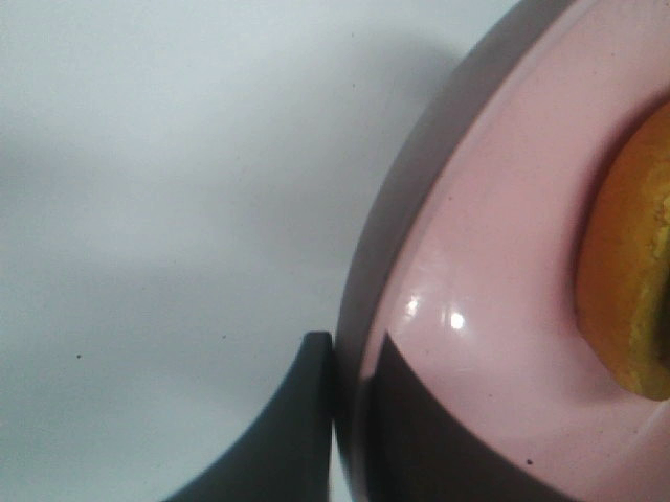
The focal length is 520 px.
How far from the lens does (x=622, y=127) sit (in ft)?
0.433

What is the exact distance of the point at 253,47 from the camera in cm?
19.2

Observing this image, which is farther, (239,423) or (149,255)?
(239,423)

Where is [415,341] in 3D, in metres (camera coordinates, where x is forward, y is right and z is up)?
(0.125, 0.019, -0.026)

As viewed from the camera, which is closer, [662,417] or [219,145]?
[662,417]

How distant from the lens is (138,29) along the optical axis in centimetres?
16.8

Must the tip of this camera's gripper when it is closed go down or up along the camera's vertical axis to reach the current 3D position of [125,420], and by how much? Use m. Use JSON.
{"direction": "down", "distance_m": 0.047}

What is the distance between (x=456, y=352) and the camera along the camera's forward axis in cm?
13.4

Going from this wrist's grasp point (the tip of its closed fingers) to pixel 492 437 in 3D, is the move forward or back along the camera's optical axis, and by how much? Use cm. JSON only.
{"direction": "forward", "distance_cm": 2.4}

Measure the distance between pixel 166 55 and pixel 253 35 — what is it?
0.107 feet

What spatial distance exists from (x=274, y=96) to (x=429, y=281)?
113 mm

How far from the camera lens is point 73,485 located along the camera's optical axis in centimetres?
21.6

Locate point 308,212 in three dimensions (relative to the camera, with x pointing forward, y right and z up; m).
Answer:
(0.233, -0.012, 0.008)

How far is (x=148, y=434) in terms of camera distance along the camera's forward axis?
0.228 meters

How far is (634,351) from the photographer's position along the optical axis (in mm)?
134

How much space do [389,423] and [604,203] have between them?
9.2 cm

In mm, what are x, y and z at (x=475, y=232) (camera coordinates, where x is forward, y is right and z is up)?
(125, 33, 0)

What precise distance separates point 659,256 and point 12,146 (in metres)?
0.183

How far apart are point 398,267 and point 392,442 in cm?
2.7

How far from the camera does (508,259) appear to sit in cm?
13.4

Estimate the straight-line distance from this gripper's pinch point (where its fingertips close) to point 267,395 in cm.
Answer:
15.2

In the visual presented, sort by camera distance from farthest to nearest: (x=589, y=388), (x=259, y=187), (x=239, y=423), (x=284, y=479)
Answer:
(x=239, y=423) → (x=259, y=187) → (x=589, y=388) → (x=284, y=479)

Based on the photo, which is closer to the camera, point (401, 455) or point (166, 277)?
point (401, 455)

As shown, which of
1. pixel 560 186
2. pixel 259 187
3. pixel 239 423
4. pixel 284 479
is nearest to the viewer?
pixel 284 479

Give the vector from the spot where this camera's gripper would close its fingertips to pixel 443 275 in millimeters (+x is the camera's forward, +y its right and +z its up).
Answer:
(4, 26, 21)

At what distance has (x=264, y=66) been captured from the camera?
0.197m
